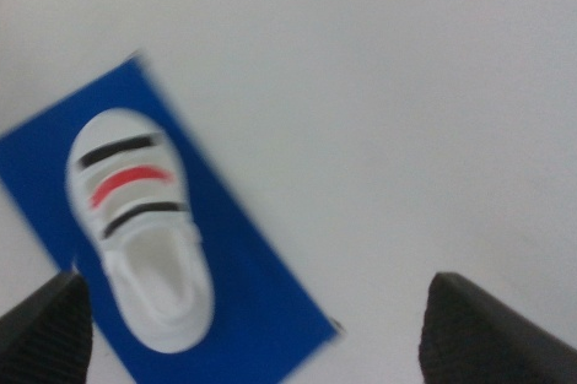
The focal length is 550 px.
How far must I translate sideways so my jaws align with the shoe at (138, 231) in millimetres?
left by 46 mm
Is the shoe at (138, 231) still farther away than 160 mm along the line the tool tip is pointing? Answer yes or no.
no
